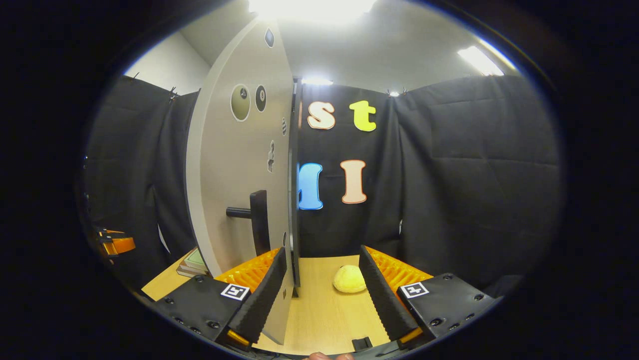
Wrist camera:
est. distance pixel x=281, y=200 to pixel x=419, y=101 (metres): 1.084
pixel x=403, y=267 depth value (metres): 0.095
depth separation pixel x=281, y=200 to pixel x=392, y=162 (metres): 0.615
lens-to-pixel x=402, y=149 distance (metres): 0.926
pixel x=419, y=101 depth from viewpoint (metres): 0.774
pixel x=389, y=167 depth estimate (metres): 0.970
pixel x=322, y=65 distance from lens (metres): 0.960
